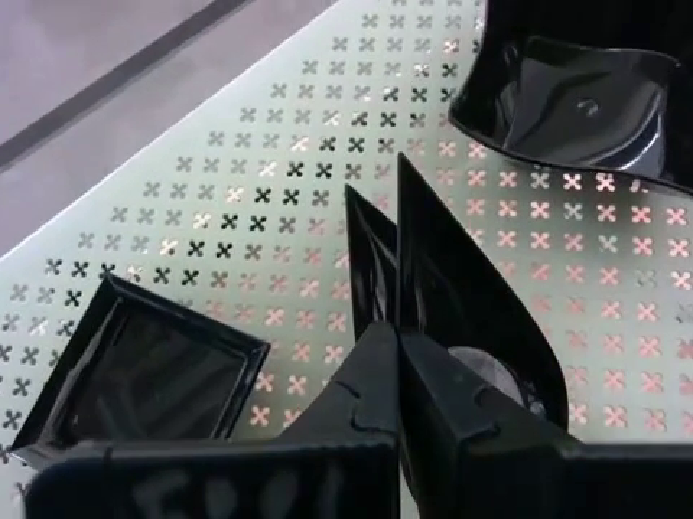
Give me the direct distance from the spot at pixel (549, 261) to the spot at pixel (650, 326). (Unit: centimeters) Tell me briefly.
Looks like 3.7 cm.
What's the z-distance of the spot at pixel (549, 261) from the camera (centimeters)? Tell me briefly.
Approximately 15.7 cm.
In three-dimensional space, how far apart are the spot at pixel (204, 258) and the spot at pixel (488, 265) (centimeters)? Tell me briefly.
Somewhere around 10.2 cm.
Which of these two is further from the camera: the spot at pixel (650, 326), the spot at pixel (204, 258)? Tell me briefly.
Looks like the spot at pixel (204, 258).
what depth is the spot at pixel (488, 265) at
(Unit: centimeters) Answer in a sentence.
The spot at pixel (488, 265) sits about 13.6 cm away.
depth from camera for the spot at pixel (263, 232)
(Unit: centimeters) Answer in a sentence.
That's 17.4 cm.
